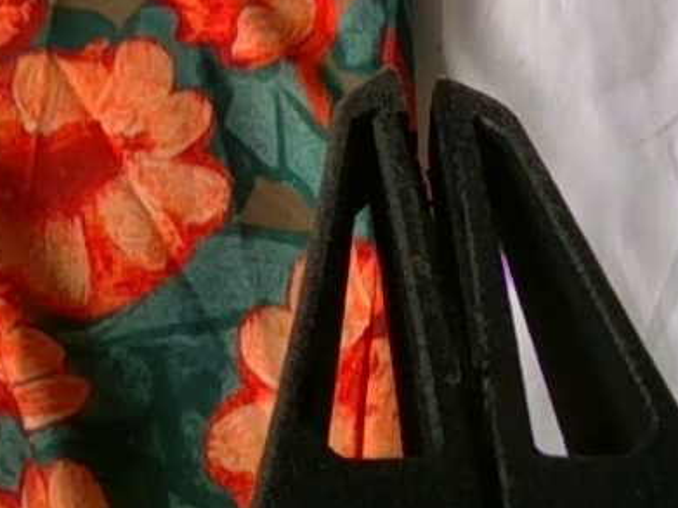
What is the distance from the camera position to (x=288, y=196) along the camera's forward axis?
0.343 metres

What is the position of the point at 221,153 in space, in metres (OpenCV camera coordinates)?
(-0.038, -0.032, 0.351)

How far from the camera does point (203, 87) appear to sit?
36.2 centimetres

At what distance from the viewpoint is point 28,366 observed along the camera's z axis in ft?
0.994

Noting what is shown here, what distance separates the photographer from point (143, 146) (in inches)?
13.91

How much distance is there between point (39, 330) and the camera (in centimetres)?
31.3

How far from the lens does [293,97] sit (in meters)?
0.353

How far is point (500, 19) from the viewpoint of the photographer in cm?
37.1

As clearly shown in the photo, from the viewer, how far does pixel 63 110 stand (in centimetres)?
36.2

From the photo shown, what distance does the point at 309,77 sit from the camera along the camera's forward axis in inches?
14.03
